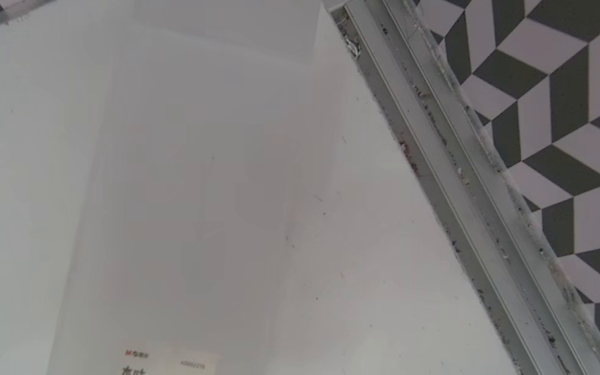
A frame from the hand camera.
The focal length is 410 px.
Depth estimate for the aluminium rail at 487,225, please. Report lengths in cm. 26.5 cm.
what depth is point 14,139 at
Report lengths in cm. 16.9 cm.
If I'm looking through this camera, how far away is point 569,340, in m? 0.255 m.
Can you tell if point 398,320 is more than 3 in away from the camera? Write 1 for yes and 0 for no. 1
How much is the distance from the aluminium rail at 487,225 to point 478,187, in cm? 2.2 cm.
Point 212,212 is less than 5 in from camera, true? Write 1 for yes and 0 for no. 0
